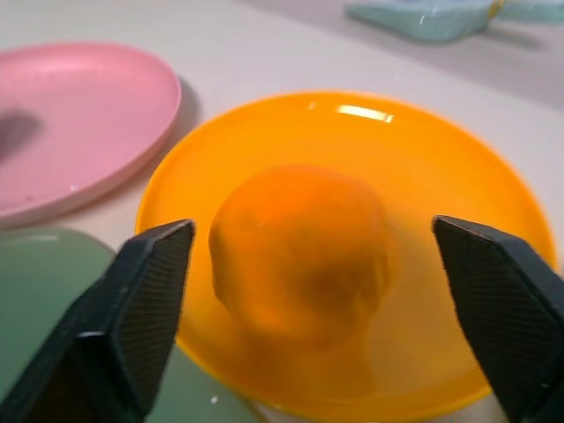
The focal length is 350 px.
The point at (148, 96) farther than the yellow plate located at (458, 203) by?
a) 52.8 centimeters b) 14.2 centimeters c) 27.4 centimeters d) 7.4 centimeters
d) 7.4 centimeters
Report the depth value at the point at (87, 239).
a) 74.5 centimeters b) 17.2 centimeters c) 45.7 centimeters d) 28.0 centimeters
b) 17.2 centimeters
How far away does the point at (43, 147) sit from the point where this was shot?
a) 11.3 centimeters b) 22.5 centimeters
b) 22.5 centimeters
Is the point at (250, 254) more in the foreground than the point at (91, 289)?
a) No b) Yes
a) No
So how far away from us is the point at (120, 223) in this picture?
a) 36.4 centimeters b) 18.1 centimeters
b) 18.1 centimeters
